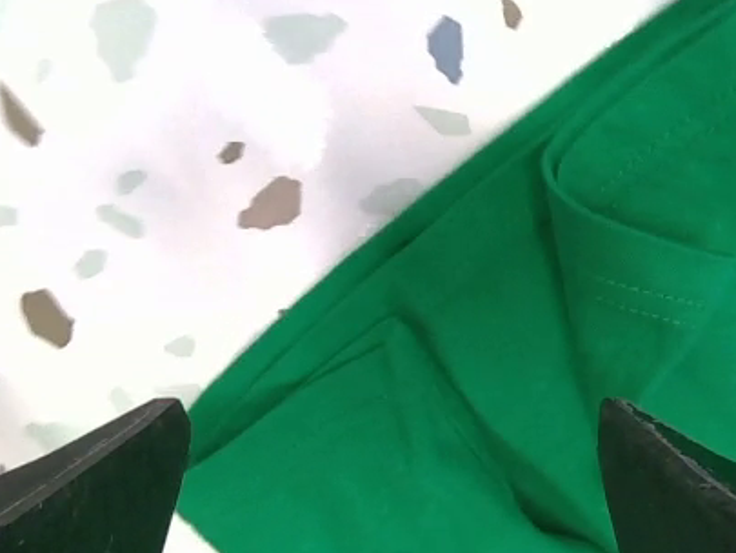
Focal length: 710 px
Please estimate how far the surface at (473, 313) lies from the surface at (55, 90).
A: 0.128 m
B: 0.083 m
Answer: A
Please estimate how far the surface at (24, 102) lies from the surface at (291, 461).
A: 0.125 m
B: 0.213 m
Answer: A
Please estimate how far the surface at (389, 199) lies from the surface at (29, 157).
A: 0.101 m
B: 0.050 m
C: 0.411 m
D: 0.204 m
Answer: A
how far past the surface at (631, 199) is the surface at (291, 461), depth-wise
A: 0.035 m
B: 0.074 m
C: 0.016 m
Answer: A
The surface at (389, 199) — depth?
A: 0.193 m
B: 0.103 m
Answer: A
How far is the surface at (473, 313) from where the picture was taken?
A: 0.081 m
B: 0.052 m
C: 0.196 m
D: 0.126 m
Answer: C
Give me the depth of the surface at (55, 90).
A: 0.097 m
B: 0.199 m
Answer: B
